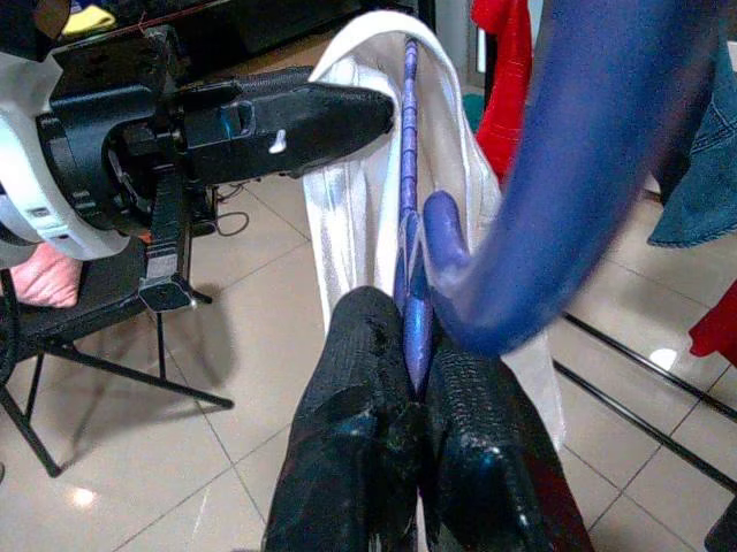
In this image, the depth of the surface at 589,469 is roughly 859 millimetres.
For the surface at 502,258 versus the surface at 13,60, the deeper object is the surface at 13,60.
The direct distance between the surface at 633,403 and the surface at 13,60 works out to 1078 millimetres.
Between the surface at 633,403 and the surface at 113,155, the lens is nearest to the surface at 113,155.
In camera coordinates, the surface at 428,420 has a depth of 65 millimetres.
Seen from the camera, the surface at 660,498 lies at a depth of 808 millimetres.
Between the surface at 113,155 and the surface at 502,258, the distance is 129 millimetres.
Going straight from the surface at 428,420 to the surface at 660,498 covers 977 millimetres.
